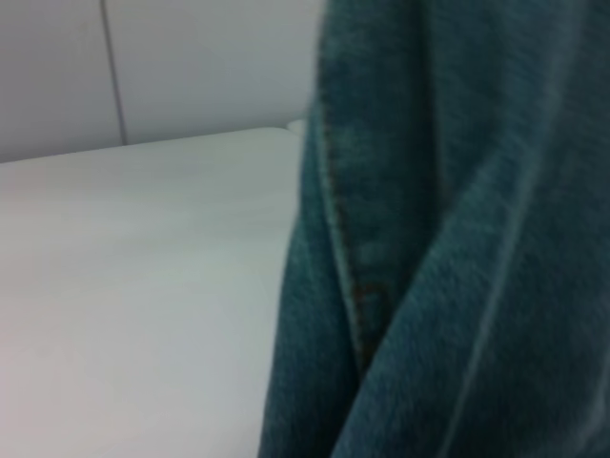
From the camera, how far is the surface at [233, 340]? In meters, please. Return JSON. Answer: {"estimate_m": 0.341}
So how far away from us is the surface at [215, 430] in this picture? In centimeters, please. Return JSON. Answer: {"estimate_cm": 27.7}
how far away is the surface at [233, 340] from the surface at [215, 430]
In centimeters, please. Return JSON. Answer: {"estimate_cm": 7.1}
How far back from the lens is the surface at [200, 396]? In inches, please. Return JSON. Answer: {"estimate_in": 11.7}
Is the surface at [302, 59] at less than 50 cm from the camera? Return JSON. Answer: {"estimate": false}
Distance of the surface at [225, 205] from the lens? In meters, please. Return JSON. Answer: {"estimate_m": 0.522}
